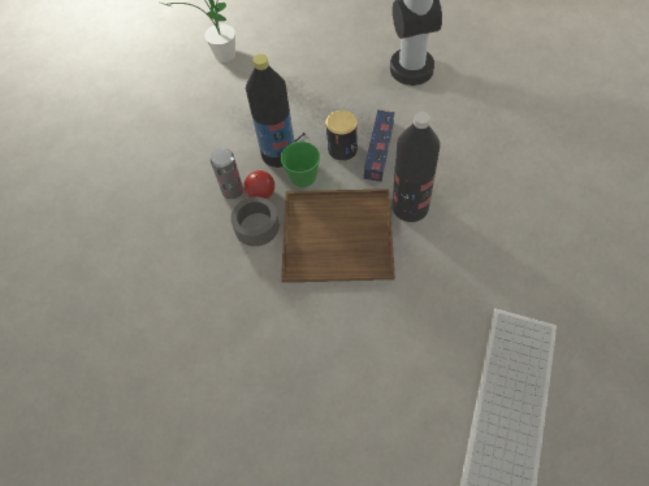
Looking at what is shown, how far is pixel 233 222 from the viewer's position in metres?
1.30

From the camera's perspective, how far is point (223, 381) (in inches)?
46.25

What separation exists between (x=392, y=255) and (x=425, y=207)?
0.447 feet

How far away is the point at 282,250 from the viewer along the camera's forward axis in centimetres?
129.9

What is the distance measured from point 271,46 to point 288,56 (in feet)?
0.22

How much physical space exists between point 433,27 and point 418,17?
0.179 ft

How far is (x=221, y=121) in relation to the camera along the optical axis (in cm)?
151.6

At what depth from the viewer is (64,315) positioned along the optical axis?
126.7cm

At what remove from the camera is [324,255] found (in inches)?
51.12

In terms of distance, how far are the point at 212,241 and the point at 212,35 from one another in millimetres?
611

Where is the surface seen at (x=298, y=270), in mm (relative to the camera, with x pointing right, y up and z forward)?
(-56, -60, 1283)

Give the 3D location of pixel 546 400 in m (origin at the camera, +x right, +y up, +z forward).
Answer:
(0.429, -0.303, 1.101)

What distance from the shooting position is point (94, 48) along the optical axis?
1.68m

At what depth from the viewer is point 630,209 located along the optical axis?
1.31m

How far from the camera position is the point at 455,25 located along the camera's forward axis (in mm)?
1659

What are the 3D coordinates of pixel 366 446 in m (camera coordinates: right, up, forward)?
(0.080, -0.379, 1.096)
